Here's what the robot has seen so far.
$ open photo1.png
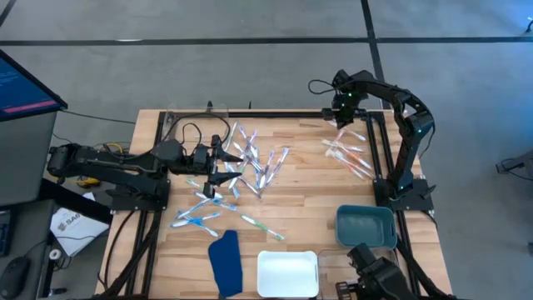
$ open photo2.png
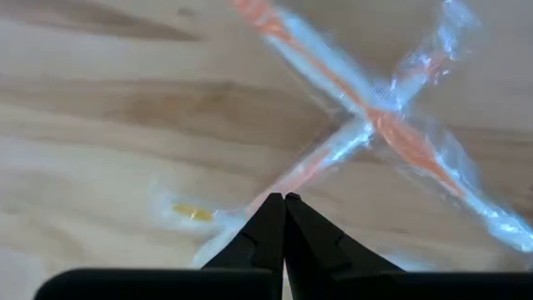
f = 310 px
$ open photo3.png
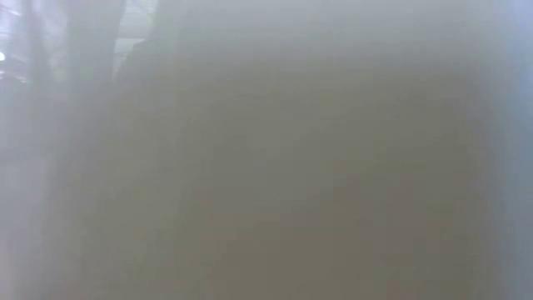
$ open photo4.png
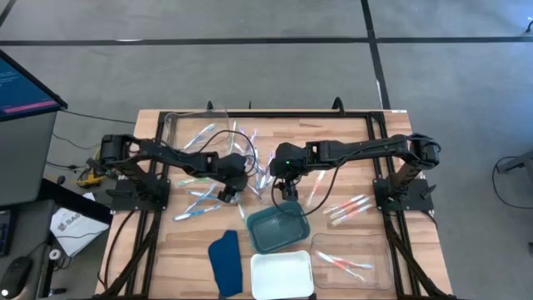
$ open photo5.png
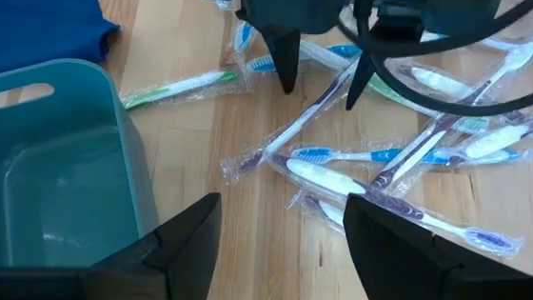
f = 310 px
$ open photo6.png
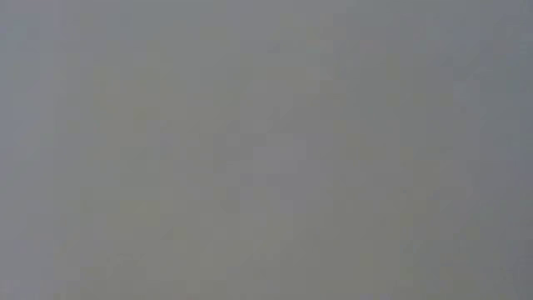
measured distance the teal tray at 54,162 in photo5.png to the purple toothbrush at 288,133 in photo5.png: 7.7 in
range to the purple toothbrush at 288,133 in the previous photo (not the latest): 9.9 in
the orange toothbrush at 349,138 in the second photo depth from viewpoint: 5.9 in
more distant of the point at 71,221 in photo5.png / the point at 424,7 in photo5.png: The point at 71,221 in photo5.png
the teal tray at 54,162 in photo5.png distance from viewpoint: 9.7 in
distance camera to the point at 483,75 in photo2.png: 5.1 in
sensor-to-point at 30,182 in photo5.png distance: 9.5 in
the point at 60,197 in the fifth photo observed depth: 9.4 in
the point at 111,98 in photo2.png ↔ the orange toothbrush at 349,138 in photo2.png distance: 4.8 in
